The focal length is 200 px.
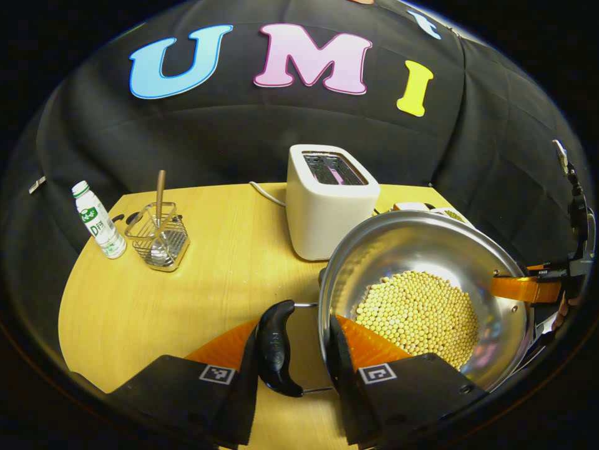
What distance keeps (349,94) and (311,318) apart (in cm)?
69.9

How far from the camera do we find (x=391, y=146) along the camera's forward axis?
675 millimetres

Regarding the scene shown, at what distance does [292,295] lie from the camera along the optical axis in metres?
0.313

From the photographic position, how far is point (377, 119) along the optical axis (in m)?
0.584

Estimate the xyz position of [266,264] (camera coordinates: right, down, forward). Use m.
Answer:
(-0.061, 0.082, 0.361)

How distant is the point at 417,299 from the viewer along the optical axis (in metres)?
0.189

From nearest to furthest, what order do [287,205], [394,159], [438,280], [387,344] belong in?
[387,344] < [438,280] < [287,205] < [394,159]

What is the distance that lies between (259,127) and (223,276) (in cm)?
51.0

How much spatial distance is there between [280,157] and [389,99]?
46.9 centimetres

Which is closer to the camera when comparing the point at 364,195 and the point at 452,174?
the point at 364,195

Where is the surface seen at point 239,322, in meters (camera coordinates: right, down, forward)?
(-0.091, 0.166, 0.265)

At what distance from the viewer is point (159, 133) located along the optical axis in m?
0.462

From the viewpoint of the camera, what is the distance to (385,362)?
6.8 centimetres

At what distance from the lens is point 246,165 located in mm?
653

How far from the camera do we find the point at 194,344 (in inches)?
8.66

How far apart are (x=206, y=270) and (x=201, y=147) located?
46.2cm

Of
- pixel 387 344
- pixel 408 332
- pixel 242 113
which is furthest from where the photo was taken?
pixel 242 113

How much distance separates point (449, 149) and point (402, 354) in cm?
101.9

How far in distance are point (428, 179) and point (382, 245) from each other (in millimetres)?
887

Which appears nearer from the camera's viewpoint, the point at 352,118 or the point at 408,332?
the point at 408,332

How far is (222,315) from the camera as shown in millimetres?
271

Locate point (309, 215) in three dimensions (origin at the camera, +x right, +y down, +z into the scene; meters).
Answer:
(0.014, -0.016, 0.293)

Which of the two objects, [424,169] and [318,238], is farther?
[424,169]
